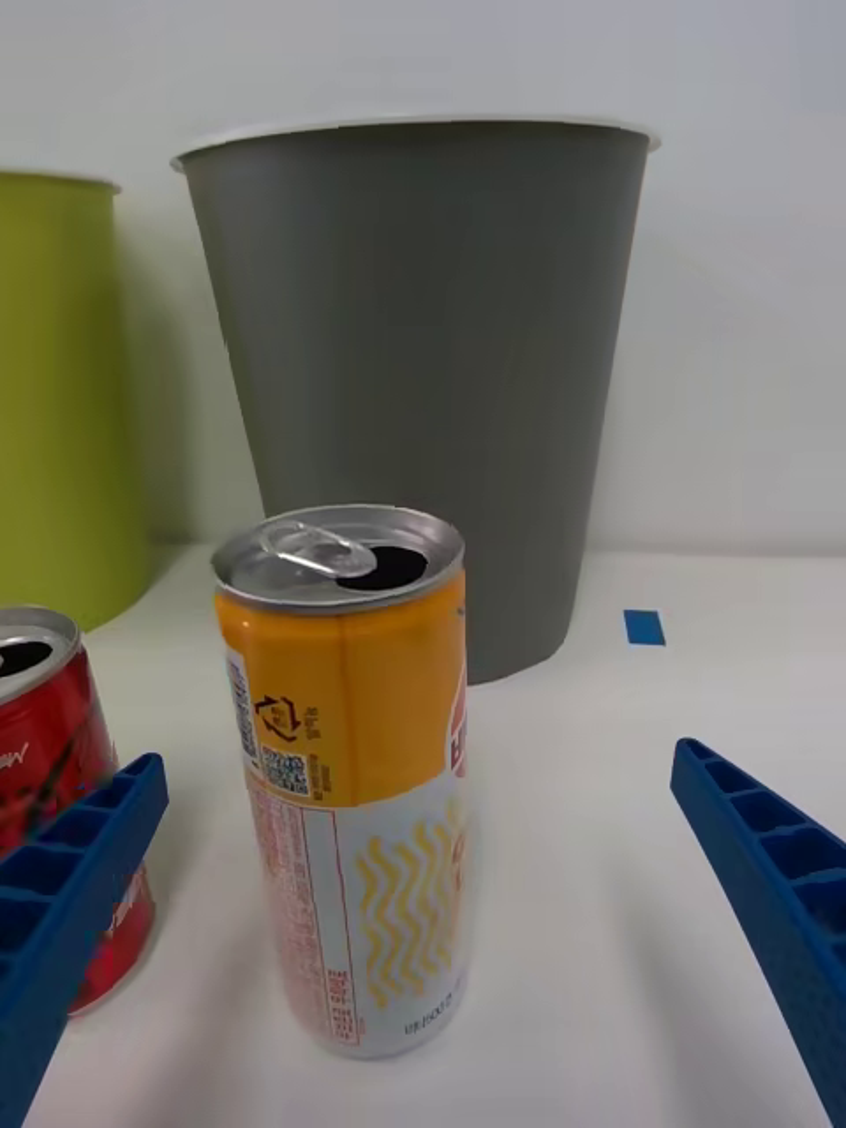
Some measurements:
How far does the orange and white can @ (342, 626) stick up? 13.4 cm.
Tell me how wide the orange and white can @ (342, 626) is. 4.8 cm.
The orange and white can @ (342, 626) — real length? 13.9 cm.
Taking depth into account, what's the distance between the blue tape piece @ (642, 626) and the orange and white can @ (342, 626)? 29.2 cm.
